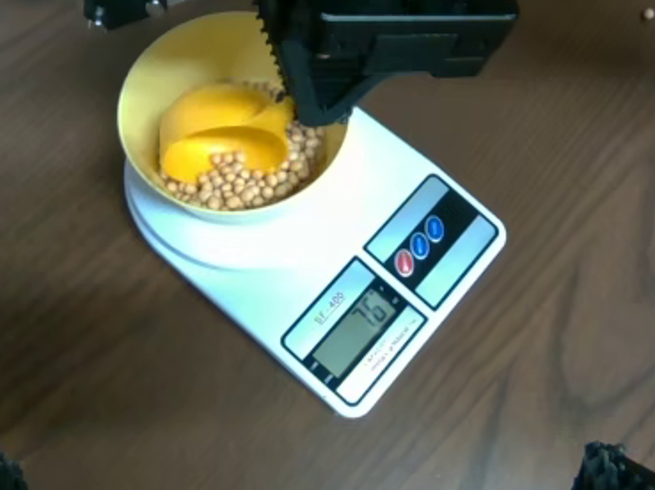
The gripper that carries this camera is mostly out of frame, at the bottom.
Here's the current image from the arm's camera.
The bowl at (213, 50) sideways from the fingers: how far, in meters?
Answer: left: 0.050 m
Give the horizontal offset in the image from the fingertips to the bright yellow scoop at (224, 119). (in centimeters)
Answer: left: 3.9 cm
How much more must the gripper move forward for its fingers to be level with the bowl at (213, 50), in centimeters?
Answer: 27.4 cm
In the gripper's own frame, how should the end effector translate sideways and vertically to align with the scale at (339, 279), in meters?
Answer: right: 0.021 m, then down: 0.070 m
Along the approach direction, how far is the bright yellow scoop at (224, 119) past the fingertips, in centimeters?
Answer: 21.7 cm
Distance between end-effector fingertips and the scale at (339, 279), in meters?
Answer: 0.237 m
